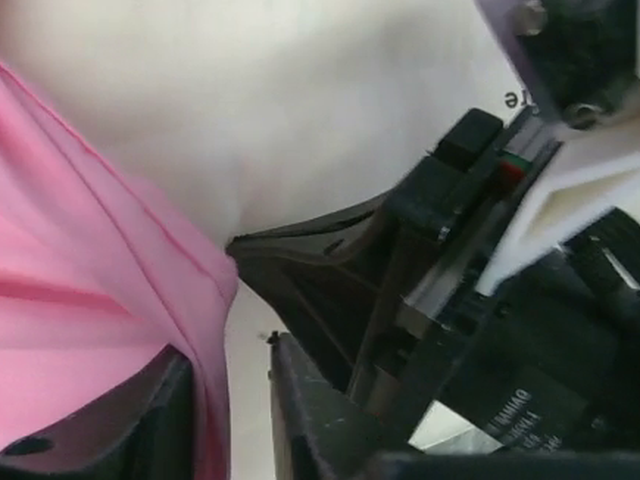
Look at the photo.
What is the depth value of point [205, 281], in centimetres? Digits only.
Answer: 14.8
What is the depth value of point [206, 209], in centimetres? Digits only.
Answer: 23.5
What is the depth value of point [542, 187], in centimetres? Digits only.
Answer: 13.1
What is the depth value of point [183, 317], in centimetres? Digits only.
Answer: 13.6
What is the depth value of point [593, 389], in centimetres? Digits only.
Answer: 14.8
What is the depth value of point [215, 203], in centimetres? Digits only.
Answer: 23.6
Looking at this photo, what's the depth of point [33, 36], in centimetres? Digits only.
Answer: 19.7
